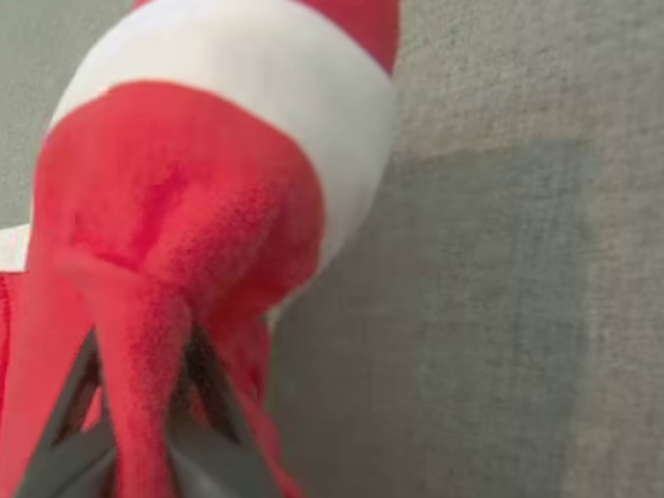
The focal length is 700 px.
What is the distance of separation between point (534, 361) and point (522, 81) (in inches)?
2.32

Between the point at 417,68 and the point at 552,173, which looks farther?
the point at 417,68

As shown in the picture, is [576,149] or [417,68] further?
[417,68]

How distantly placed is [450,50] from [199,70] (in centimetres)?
9.8

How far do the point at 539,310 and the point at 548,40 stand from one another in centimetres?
5.7

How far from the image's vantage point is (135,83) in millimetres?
92

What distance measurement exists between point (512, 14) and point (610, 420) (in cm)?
8.8

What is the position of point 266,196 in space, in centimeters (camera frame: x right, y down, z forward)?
(-0.8, -0.7, 9.2)

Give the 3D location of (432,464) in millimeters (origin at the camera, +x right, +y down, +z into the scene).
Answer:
(19, 43, 152)

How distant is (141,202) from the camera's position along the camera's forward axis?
0.09 m

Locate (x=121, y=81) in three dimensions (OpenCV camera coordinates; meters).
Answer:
(-0.028, -0.023, 0.094)

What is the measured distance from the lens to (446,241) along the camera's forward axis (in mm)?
164

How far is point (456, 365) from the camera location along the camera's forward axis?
0.15m

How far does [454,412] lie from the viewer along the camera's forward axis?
0.15 metres

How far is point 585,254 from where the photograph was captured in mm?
147

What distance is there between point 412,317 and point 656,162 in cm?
5.2

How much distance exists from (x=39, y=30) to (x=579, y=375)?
1.040 feet

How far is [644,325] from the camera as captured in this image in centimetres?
13.8

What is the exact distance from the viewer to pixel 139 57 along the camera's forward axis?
95 mm

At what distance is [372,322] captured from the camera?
0.553 feet
